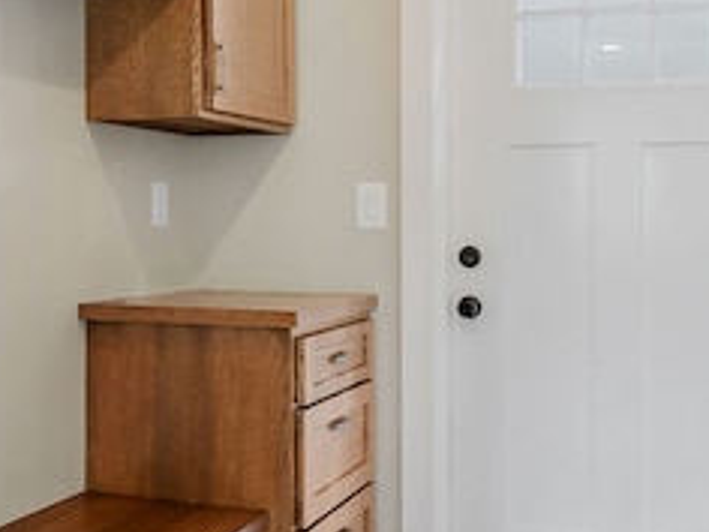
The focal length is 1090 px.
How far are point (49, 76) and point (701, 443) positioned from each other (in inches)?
72.1

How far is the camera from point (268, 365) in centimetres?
238

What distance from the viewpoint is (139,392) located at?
250 cm

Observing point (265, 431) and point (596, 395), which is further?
point (596, 395)

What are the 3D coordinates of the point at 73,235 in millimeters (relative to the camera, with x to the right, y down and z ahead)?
(-651, -70, 2479)

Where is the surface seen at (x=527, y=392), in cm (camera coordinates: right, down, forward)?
(45, 33, 296)

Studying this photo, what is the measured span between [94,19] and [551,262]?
1.32 meters

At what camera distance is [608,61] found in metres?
2.86

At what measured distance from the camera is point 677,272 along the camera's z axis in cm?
283

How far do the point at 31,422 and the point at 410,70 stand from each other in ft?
4.37

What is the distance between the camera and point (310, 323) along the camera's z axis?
2453mm

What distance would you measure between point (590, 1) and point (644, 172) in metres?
0.47

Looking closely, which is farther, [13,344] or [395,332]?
[395,332]

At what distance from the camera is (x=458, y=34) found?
2.96 meters

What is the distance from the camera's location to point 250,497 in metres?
2.41

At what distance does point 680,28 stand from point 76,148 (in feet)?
5.04

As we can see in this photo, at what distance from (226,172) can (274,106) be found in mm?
294

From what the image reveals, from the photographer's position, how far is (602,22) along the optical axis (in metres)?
2.86

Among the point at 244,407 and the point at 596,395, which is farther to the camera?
the point at 596,395

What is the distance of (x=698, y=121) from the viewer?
279 centimetres

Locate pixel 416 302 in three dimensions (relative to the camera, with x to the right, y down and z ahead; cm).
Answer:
(16, 9, 292)
